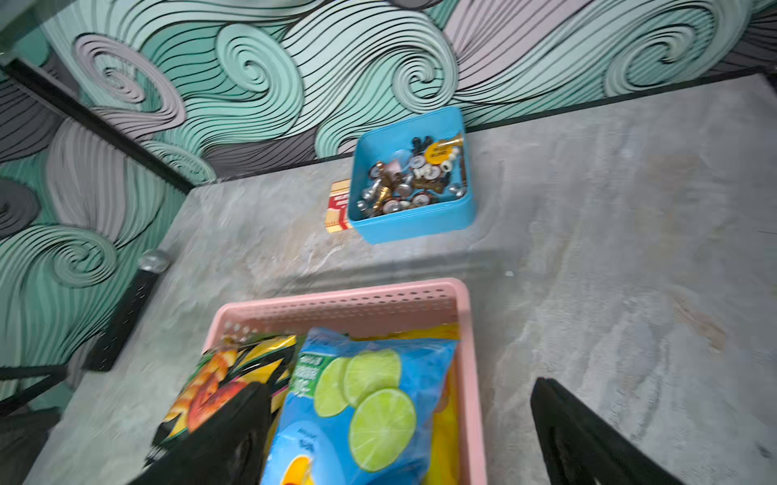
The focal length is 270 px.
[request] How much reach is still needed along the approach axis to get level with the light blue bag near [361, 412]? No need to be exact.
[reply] Roughly 6 cm.
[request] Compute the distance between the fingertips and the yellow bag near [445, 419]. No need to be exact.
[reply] Roughly 18 cm.
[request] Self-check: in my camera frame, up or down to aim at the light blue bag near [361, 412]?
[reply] Down.
